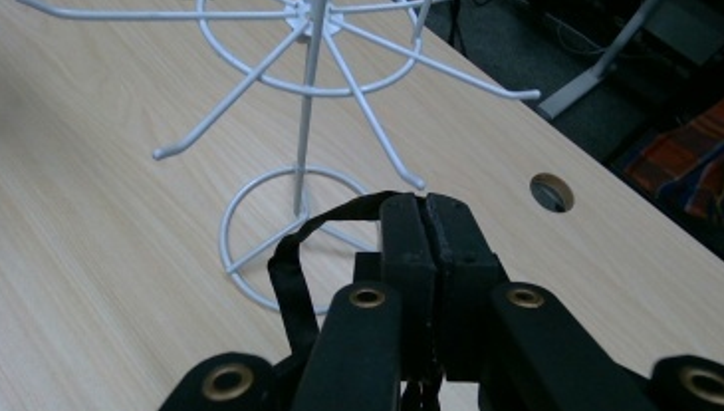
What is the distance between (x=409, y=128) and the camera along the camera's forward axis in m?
0.450

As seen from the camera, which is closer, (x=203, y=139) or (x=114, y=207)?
(x=114, y=207)

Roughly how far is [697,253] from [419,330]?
491 millimetres

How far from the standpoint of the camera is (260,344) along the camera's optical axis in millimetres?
314

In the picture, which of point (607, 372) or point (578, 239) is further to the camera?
point (578, 239)

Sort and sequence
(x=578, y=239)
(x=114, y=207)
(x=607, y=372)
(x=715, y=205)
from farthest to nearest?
(x=715, y=205)
(x=578, y=239)
(x=114, y=207)
(x=607, y=372)

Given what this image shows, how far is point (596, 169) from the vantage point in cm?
46.9

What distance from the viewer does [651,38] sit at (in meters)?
1.639

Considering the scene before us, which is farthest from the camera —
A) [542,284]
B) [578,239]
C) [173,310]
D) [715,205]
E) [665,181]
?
[665,181]

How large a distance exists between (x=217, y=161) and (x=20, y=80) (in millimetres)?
193

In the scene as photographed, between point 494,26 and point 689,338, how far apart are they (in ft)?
5.019

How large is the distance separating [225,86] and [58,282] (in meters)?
0.225

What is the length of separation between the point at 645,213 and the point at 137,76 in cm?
53.9

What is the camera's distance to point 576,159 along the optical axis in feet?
1.548

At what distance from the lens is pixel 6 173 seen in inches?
13.78

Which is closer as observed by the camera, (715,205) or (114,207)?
(114,207)

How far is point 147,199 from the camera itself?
1.175ft

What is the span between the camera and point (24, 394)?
27.7 centimetres

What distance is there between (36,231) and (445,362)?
0.358 metres

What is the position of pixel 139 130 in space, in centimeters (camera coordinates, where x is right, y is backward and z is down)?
(-19.7, -39.1, -6.7)

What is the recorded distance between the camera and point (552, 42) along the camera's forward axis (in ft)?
5.473

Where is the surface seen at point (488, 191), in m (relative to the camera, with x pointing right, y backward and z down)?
(0.127, -0.425, -0.014)

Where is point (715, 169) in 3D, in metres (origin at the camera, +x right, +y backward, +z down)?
(0.764, -0.889, -0.077)
